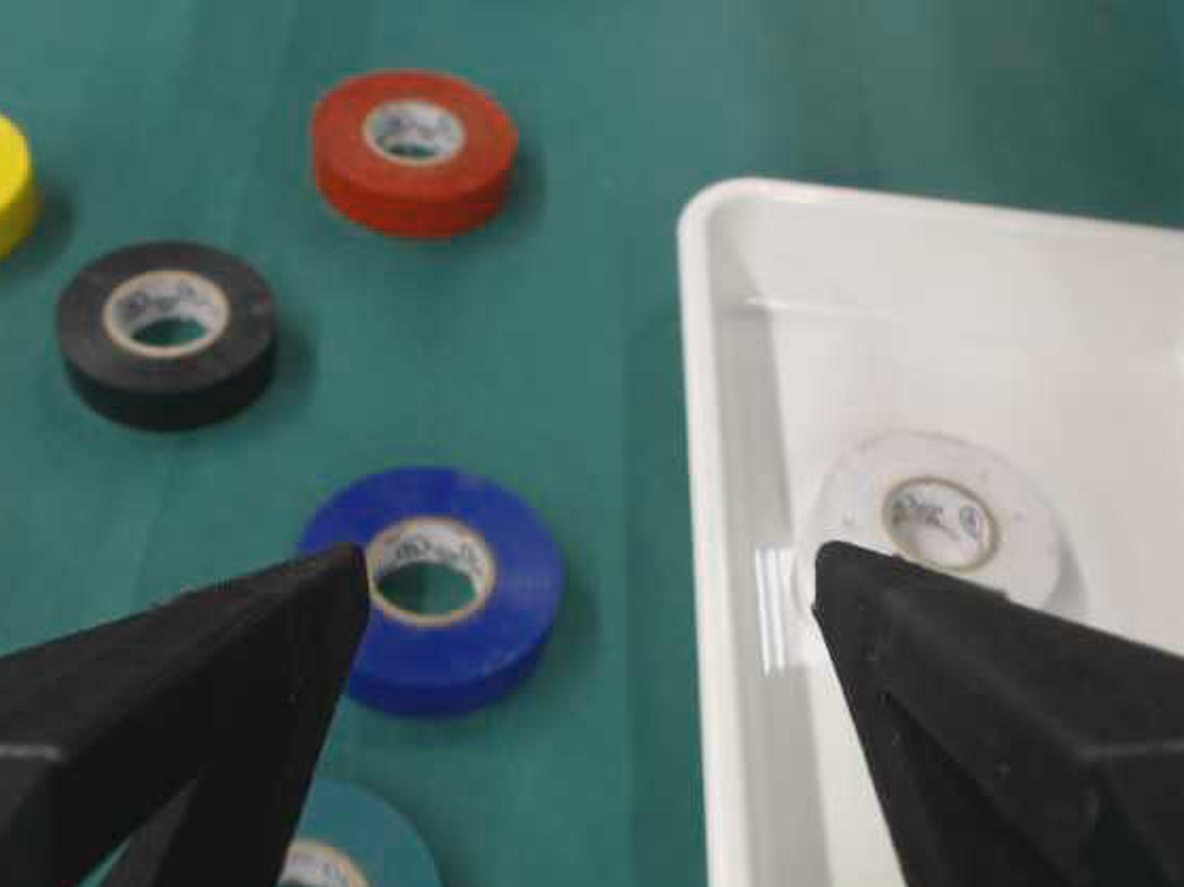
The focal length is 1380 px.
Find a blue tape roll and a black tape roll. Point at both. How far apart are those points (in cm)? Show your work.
Blue tape roll: pixel (454, 661), depth ~ 35.7 cm
Black tape roll: pixel (138, 382), depth ~ 39.6 cm
Offset across the image ~ 12.3 cm
Depth offset = 39.6 - 35.7 = 3.9 cm
Total distance = sqrt(offset across the image**2 + depth offset**2) = sqrt(12.3**2 + 3.9**2) = 12.9 cm
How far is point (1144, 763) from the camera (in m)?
0.087
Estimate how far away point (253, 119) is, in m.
0.502
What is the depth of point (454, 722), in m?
0.365
